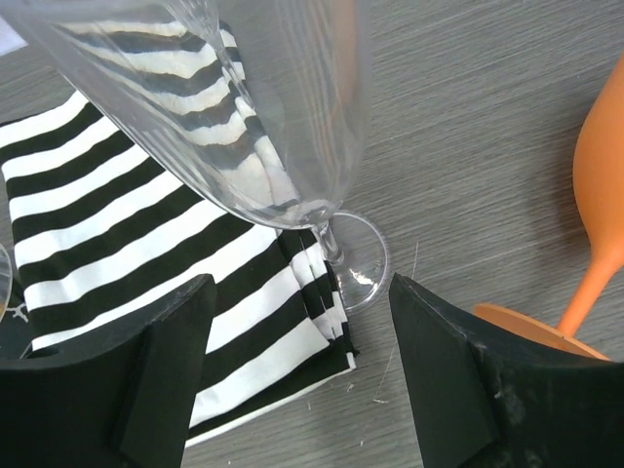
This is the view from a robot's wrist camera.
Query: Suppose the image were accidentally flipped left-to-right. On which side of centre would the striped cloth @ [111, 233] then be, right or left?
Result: Right.
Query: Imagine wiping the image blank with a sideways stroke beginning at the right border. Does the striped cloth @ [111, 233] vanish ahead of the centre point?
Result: No.
